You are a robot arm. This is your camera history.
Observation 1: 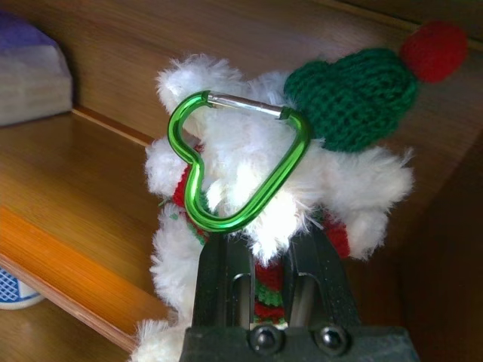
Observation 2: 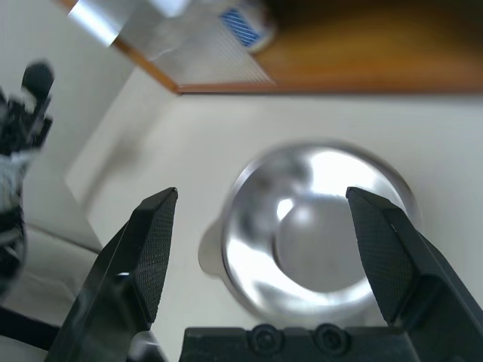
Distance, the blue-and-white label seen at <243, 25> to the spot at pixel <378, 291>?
36.0 cm.
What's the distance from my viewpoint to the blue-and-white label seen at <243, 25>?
36.6 cm.
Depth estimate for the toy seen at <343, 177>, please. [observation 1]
8.6 cm.
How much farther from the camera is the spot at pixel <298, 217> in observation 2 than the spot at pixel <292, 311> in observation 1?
15.5 cm.
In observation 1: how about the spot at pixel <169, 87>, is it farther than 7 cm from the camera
Yes.
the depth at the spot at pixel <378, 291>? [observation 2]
8.6 cm.
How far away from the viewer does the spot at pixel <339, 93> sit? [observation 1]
8.9 cm.
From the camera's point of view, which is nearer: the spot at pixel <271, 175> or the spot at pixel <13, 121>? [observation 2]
The spot at pixel <271, 175>.
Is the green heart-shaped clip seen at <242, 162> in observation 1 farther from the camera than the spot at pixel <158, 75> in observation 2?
No.
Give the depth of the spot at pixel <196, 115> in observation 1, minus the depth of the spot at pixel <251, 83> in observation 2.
-24.7 cm.
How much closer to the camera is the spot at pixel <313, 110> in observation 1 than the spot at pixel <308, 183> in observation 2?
14.6 cm.
